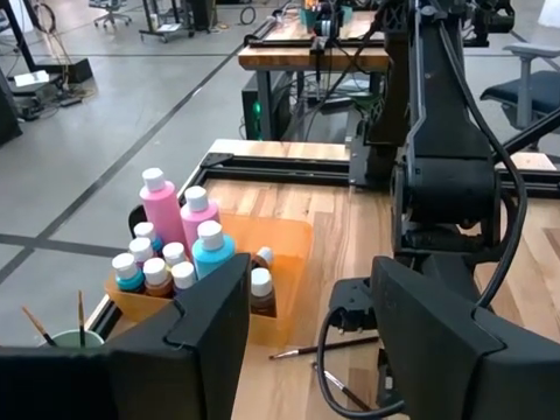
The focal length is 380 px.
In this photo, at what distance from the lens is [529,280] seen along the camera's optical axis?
1.783 feet

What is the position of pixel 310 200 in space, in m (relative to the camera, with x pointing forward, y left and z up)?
(0.733, -0.059, 0.019)

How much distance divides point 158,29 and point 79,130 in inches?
110.08

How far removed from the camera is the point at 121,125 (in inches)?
123.14

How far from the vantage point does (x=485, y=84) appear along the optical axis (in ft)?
9.54

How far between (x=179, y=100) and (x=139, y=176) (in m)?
1.30

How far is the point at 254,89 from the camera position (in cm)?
219.7

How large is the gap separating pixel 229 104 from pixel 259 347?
10.340ft

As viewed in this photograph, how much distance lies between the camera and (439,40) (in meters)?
0.34

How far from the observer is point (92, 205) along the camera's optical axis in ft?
7.31

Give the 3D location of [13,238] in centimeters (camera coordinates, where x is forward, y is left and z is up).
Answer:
(201.2, 143.8, -15.5)

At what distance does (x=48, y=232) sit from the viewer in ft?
6.69

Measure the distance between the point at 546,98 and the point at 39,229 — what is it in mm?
2666

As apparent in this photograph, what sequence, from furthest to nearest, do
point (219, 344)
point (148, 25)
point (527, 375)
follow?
point (148, 25)
point (219, 344)
point (527, 375)

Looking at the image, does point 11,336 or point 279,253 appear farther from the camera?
point 11,336

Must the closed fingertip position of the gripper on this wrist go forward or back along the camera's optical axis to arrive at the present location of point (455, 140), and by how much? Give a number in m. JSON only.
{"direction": "forward", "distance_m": 0.183}

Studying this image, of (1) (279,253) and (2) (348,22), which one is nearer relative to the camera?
(1) (279,253)

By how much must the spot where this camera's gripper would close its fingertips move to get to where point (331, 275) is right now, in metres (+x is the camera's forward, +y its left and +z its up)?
(0.462, -0.068, -0.080)

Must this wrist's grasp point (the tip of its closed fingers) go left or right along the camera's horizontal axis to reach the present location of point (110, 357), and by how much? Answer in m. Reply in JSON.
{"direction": "left", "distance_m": 0.026}

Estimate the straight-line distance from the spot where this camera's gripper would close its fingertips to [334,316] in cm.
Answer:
28.9

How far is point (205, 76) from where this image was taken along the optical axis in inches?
159.55

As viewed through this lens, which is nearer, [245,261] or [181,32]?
[245,261]

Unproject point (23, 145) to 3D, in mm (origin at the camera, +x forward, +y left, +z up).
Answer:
(2913, 1994, 503)

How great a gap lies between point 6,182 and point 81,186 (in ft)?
1.77

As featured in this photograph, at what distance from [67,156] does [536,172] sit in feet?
9.44

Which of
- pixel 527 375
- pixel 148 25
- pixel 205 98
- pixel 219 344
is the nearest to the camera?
pixel 527 375

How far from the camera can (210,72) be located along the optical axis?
412.2 cm
